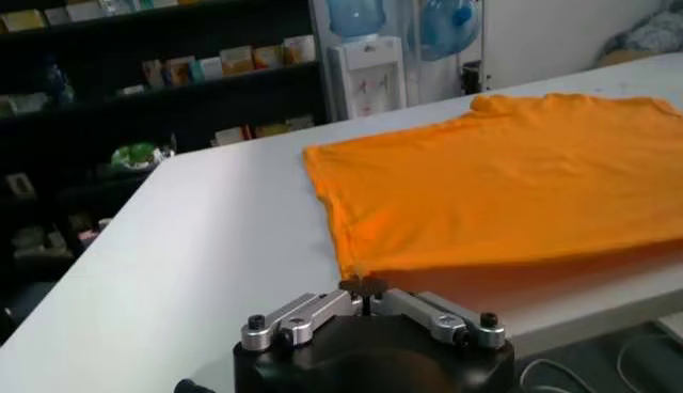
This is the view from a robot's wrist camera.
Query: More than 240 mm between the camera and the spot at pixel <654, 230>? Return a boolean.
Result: true
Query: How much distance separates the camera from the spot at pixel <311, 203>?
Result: 441 mm
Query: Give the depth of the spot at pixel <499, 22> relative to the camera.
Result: 1949 mm
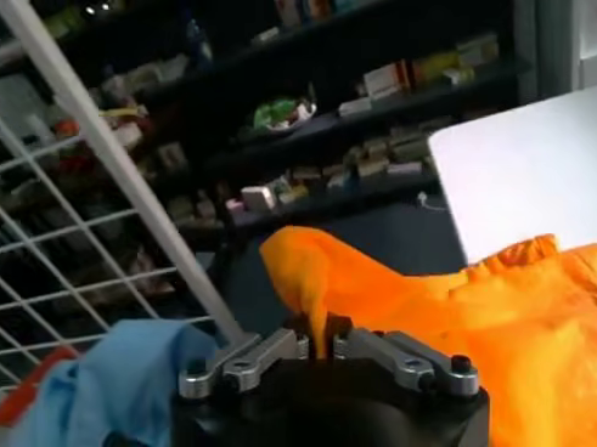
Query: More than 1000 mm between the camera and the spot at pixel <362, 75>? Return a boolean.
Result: true
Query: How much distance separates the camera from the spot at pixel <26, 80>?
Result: 1950 mm
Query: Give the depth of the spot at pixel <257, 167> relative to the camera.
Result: 2055 mm
